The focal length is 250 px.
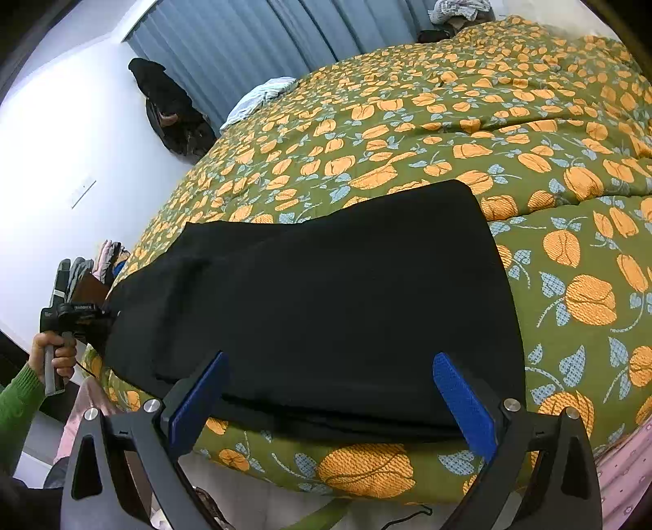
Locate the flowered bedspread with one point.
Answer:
(571, 253)

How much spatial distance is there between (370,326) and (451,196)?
12.0 centimetres

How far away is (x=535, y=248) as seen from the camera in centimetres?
13.0

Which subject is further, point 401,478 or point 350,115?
point 350,115

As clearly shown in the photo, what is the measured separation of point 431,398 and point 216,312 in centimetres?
18.1

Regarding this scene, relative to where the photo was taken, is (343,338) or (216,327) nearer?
(343,338)

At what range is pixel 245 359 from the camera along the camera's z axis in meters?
0.16

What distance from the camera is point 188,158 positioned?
226.9 centimetres

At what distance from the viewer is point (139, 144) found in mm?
1619

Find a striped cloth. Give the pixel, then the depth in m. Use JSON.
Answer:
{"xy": [261, 96], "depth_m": 1.077}

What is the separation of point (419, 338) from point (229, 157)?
0.64 metres

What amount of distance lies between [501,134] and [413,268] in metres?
0.25

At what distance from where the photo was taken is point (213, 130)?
2278 millimetres

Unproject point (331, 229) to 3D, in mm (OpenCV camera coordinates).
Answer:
(0, -40, 197)

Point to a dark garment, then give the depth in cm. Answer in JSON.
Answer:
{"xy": [171, 110], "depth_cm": 160.9}

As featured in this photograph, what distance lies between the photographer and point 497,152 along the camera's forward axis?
0.20 meters

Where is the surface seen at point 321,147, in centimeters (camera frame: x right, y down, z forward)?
(-1.5, -21.2, 36.2)

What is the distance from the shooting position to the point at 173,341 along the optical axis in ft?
0.69

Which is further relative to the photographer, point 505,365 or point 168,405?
point 505,365

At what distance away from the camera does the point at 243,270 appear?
21.9 centimetres
